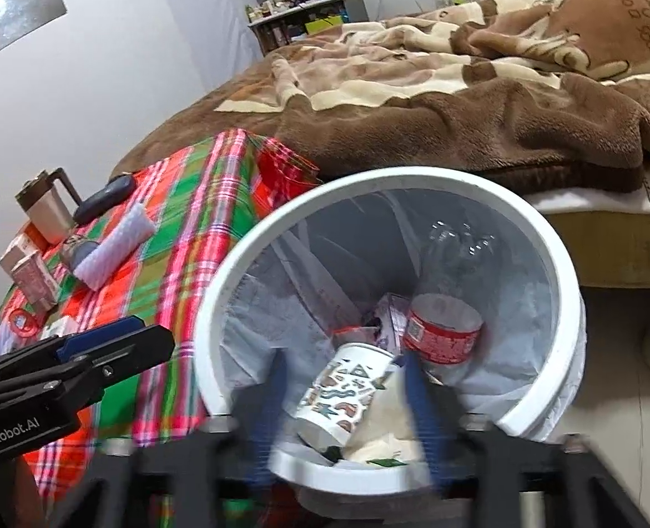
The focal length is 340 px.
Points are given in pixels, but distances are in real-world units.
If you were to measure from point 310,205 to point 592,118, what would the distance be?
0.412 metres

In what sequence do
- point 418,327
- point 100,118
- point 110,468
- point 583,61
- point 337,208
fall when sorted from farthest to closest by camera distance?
point 100,118
point 583,61
point 337,208
point 418,327
point 110,468

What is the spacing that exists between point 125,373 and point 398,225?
0.244m

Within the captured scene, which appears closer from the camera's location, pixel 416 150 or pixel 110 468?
pixel 110 468

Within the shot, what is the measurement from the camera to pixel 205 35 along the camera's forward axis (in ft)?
5.300

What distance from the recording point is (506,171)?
38.8cm

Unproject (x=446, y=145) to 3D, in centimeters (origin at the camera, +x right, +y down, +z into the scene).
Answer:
(16.9, -16.8, 43.9)

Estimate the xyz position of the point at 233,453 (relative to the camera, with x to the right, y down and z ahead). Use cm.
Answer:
(-2.1, 4.3, 6.8)

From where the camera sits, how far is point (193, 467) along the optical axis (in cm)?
6.0

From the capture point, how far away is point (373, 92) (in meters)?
0.622

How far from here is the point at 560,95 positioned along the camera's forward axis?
0.425 m

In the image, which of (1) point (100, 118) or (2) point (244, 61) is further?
(2) point (244, 61)

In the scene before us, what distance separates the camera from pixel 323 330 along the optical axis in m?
0.321

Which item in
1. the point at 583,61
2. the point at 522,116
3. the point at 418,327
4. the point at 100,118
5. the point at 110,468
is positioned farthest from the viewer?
the point at 100,118

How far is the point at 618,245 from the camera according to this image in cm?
36.3

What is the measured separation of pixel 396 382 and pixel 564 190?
361 millimetres

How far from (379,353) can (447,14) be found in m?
1.178

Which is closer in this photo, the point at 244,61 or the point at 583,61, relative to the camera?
the point at 583,61

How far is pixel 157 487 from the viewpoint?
0.203 ft

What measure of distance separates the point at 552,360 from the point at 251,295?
0.216 m

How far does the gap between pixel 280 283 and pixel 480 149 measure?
313 millimetres

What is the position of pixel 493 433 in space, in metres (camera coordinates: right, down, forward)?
(0.043, 0.044, 0.073)

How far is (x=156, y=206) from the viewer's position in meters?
0.420
